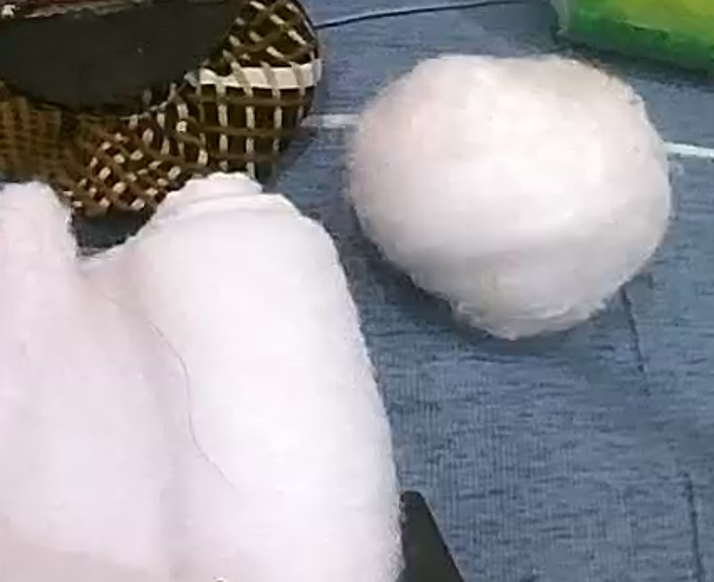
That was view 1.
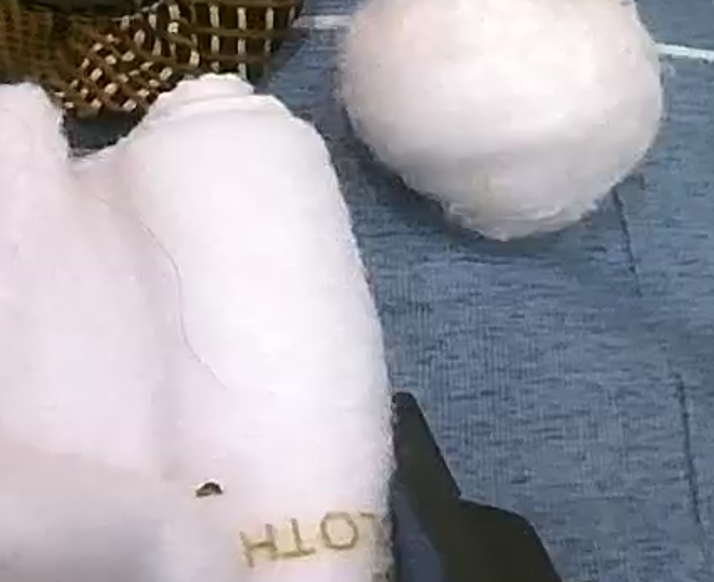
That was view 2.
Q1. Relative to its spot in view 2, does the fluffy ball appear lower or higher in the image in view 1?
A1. Lower

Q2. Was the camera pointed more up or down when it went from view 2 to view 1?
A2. Up

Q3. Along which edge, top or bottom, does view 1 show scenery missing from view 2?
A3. Top

